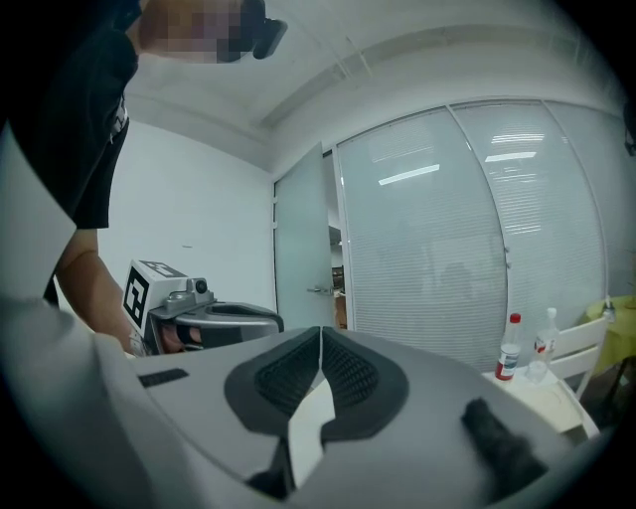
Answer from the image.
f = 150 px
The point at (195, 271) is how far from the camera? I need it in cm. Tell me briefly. 110.5 centimetres or so.
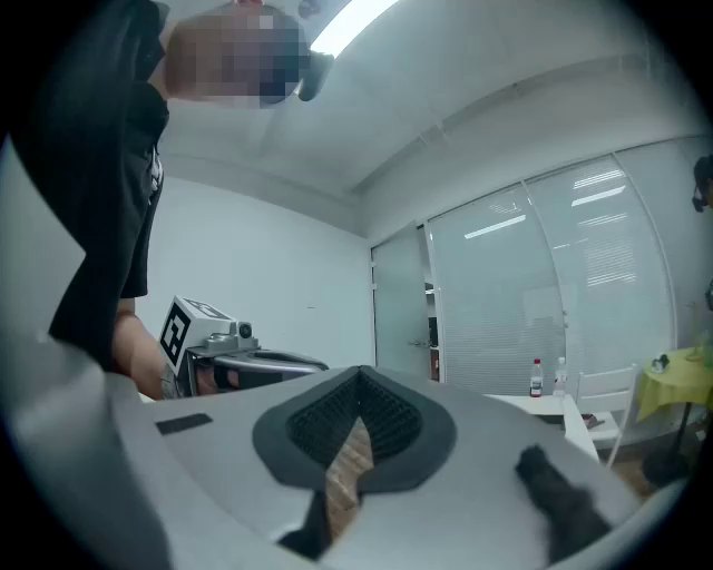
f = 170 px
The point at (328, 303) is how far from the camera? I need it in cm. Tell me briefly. 196.6 centimetres or so.
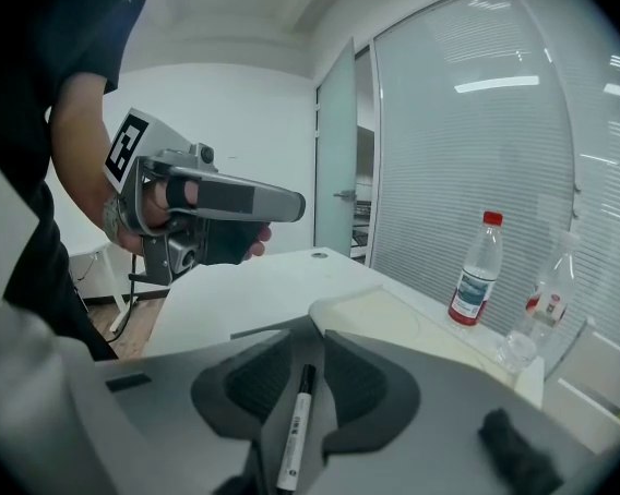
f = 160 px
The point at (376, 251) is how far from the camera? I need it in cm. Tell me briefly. 122.4 centimetres or so.
